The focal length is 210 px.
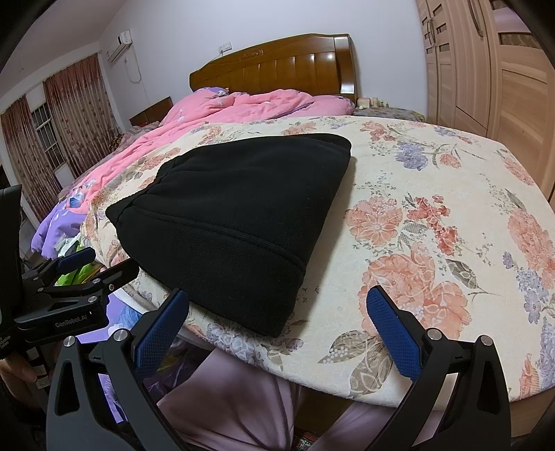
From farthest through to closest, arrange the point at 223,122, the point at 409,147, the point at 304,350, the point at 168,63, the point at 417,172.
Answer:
the point at 168,63
the point at 223,122
the point at 409,147
the point at 417,172
the point at 304,350

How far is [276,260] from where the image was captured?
0.15 metres

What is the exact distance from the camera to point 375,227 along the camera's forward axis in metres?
0.21

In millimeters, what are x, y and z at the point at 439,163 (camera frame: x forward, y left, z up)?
(276, -271, 112)

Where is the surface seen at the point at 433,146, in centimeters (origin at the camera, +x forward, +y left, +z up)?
(32.1, -30.5, 16.5)

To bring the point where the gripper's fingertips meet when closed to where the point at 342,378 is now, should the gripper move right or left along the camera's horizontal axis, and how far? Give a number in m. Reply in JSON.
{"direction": "right", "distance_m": 0.043}

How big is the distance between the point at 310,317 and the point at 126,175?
68.8 cm

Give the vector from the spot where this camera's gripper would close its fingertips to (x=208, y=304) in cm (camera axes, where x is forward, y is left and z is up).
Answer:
(1.4, 5.2, -1.7)

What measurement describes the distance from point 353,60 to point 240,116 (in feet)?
3.75

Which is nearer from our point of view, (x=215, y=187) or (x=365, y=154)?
(x=215, y=187)

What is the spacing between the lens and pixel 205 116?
1.29 metres

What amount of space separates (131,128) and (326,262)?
4414mm

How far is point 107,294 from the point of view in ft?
0.39

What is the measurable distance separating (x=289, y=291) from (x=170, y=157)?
64.1 centimetres

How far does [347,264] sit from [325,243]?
34 millimetres

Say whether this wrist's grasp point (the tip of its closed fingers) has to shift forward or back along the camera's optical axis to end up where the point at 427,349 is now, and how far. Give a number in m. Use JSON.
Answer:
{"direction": "back", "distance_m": 0.072}

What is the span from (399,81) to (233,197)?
6.179ft

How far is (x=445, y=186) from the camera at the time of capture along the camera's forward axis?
234 millimetres

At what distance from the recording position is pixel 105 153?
297.9 cm

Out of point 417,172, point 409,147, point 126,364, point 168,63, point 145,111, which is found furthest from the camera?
point 145,111

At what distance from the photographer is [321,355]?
0.14 meters

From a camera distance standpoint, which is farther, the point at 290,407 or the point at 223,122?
the point at 223,122

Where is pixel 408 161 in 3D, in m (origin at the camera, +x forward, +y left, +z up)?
(0.294, -0.212, 0.112)

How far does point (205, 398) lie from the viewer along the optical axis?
8.18 inches

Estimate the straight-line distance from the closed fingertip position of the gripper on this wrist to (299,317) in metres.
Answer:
0.05

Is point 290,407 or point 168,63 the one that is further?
point 168,63

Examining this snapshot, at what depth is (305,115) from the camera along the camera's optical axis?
1.08 meters
